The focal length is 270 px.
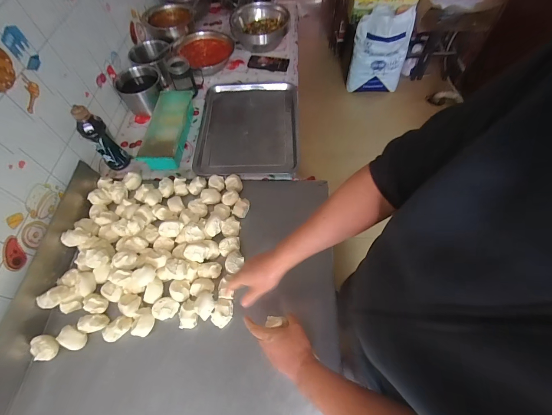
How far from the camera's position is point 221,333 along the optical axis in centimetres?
63.0

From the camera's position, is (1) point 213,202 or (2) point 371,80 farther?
(2) point 371,80

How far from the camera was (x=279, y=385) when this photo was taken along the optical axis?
582mm

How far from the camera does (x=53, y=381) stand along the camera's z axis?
0.592m

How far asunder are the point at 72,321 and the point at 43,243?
0.681 ft

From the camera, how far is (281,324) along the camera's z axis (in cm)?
54.3

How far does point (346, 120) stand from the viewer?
199.4cm

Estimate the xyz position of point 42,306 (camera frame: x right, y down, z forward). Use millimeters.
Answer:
(-538, 227, 630)

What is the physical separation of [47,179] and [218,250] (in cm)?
46.1

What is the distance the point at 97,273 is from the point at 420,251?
2.388ft

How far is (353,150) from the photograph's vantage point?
74.48 inches

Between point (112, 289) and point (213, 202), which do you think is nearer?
point (112, 289)

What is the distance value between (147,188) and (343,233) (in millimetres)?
597

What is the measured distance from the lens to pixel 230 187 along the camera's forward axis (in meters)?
0.805

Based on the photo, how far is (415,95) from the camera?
201.8 cm

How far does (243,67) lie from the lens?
109.6 cm

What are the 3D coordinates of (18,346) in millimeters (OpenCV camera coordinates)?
(-569, 306, 603)

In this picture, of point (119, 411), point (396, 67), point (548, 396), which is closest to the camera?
point (548, 396)

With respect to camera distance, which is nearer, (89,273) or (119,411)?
(119,411)

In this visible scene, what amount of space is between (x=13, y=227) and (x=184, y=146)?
19.17 inches

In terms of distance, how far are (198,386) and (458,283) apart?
1.867ft

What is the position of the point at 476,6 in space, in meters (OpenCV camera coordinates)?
(1.109, -1.110, 1.517)

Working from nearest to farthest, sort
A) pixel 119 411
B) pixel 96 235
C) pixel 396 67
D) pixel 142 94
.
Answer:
1. pixel 119 411
2. pixel 96 235
3. pixel 142 94
4. pixel 396 67
